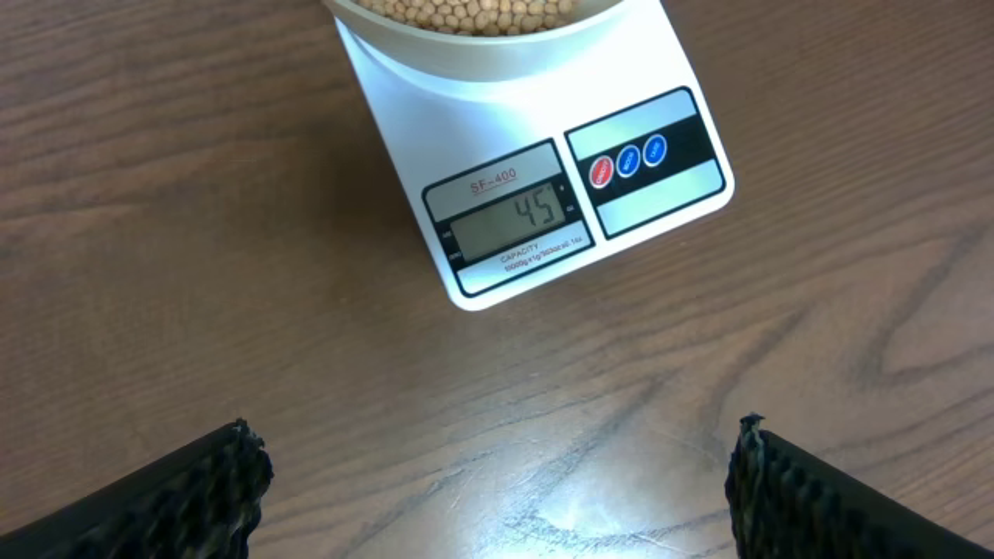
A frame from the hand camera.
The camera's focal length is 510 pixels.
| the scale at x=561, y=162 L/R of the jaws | Right. |
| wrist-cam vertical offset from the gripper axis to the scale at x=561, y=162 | Up: 1.7 centimeters. |
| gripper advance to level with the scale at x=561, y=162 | 16.7 centimeters. |
